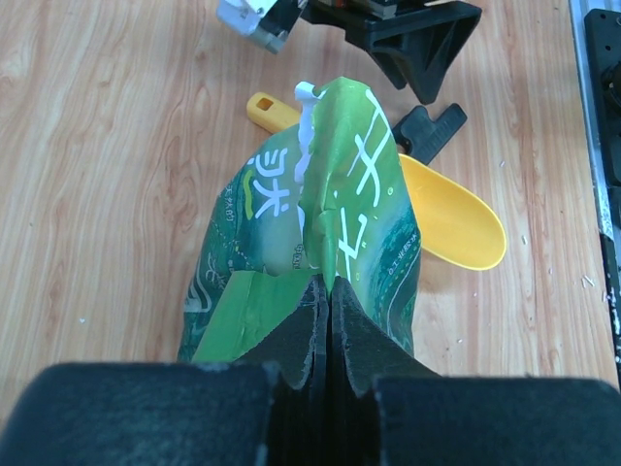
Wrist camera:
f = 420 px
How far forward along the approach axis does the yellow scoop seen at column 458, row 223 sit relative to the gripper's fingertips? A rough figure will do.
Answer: 5 inches
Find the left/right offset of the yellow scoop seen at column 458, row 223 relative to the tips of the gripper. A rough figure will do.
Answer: right 4 inches
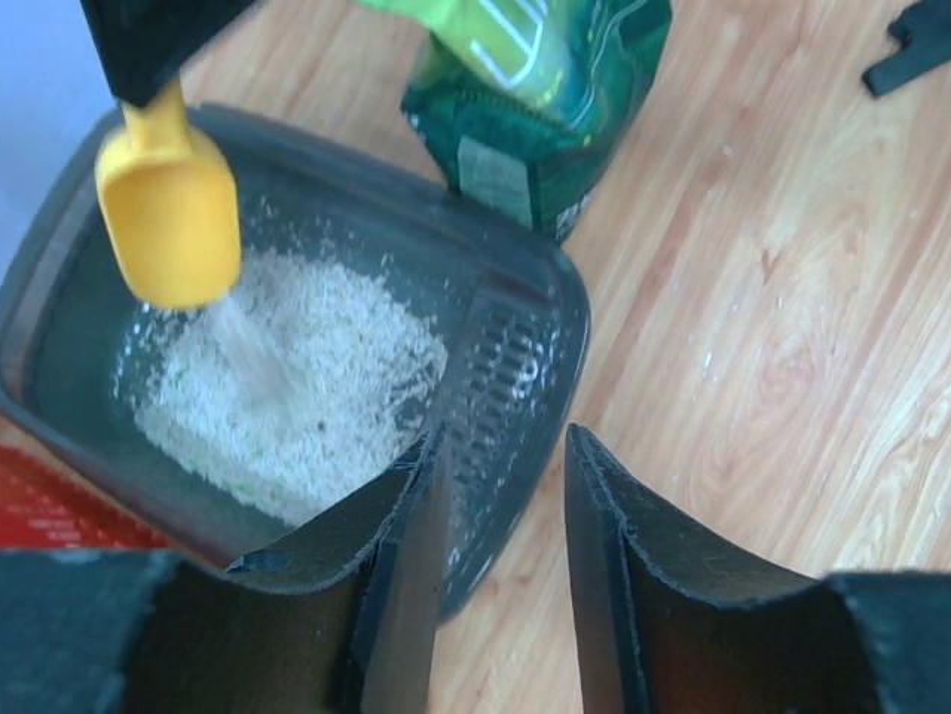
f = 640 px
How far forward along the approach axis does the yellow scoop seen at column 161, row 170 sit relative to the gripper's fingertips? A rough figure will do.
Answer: 6 inches
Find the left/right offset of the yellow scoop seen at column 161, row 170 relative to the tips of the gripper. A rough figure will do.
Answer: left 6 inches
